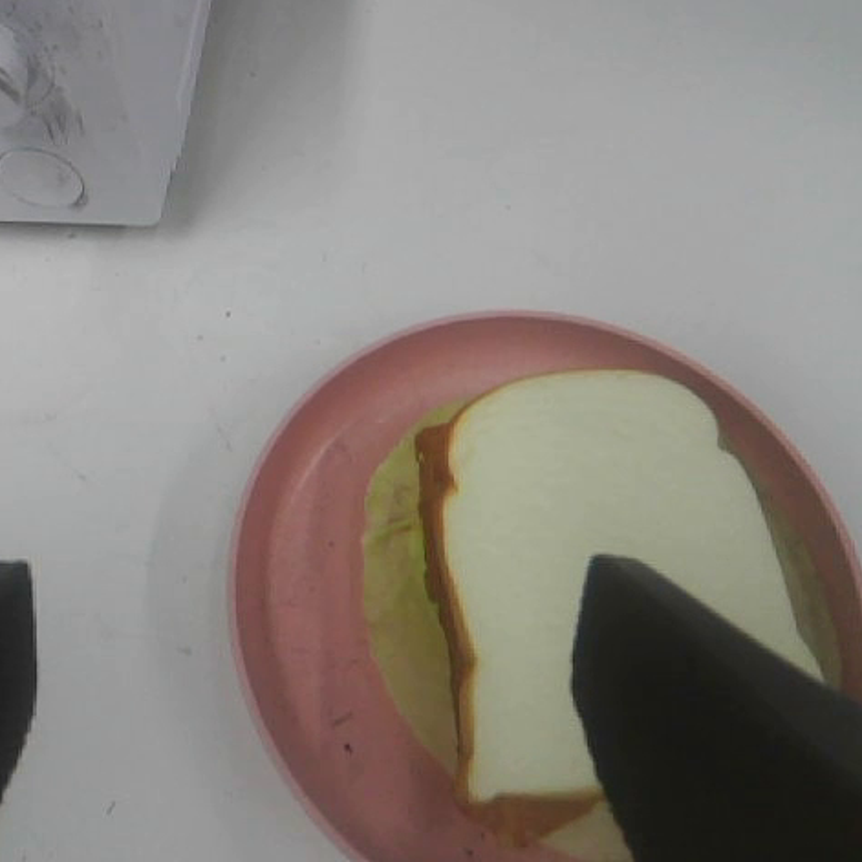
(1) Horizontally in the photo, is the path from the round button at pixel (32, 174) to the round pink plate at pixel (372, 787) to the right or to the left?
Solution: right
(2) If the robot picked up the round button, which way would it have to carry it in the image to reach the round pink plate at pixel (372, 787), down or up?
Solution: down
